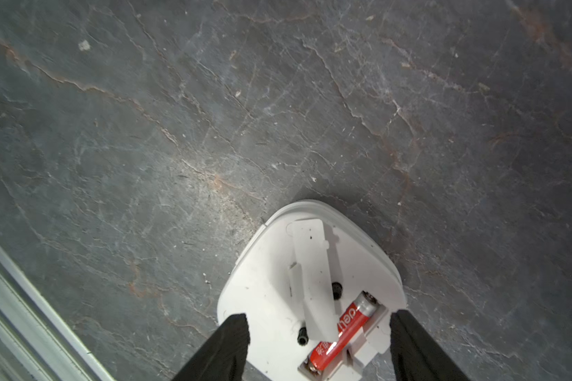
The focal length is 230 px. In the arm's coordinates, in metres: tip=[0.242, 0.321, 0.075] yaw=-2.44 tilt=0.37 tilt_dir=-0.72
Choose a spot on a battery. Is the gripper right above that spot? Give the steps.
Battery: pixel (363, 307)
Where the gripper would land: (322, 304)
Gap right in the image ≈ 0.022 m
Gap up in the image ≈ -0.005 m
Image right, in the arm's axes = (cos(yaw), sin(yaw)) = (cos(-2.44), sin(-2.44)) = (-0.764, -0.645)
Image up, in the arm's axes = (-sin(yaw), cos(yaw)) = (0.645, -0.764)
Move = gap right * image right + gap up * image up = 0.022 * (-0.764, -0.645) + (-0.005) * (0.645, -0.764) = (-0.020, -0.010) m
New position = tip + move = (0.242, 0.321) + (-0.020, -0.010) = (0.222, 0.311) m
Distance to move = sqrt((-0.020)^2 + (-0.010)^2) = 0.022 m
Lined up (within 0.02 m)? 0.022 >= 0.02, so no
